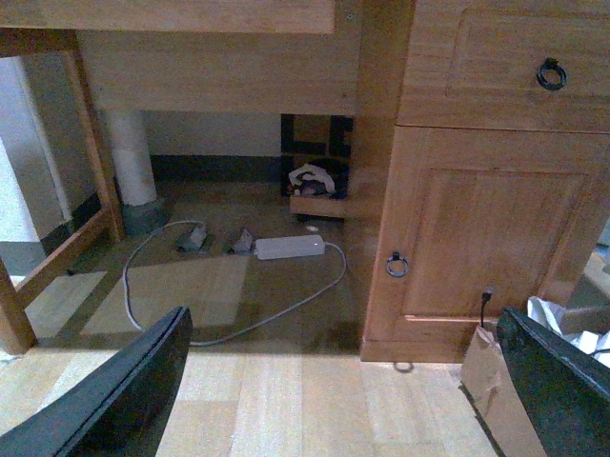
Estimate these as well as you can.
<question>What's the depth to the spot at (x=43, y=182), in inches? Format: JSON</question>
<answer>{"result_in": 40.9}</answer>
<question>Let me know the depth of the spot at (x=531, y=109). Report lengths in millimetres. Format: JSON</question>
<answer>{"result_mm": 625}</answer>
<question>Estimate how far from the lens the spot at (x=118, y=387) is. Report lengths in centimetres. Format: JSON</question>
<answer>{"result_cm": 7.0}</answer>
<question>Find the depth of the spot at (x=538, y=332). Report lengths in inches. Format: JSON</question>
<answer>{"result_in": 3.4}</answer>
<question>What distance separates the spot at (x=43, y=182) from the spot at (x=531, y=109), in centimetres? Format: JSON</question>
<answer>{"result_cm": 117.7}</answer>
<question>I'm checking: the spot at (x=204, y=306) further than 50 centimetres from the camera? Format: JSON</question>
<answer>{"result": true}</answer>
